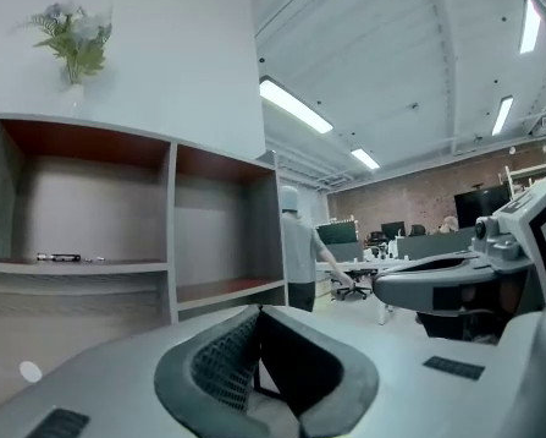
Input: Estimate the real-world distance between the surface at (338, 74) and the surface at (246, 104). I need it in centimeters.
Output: Roughly 196.9 cm
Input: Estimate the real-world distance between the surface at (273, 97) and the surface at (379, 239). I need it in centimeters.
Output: Roughly 345.0 cm
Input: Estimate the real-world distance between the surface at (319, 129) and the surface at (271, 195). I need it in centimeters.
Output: Roughly 214.9 cm
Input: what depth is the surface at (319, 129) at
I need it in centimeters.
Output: Roughly 221.7 cm
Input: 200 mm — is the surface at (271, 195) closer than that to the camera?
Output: No
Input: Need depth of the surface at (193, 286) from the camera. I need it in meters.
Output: Roughly 0.372 m
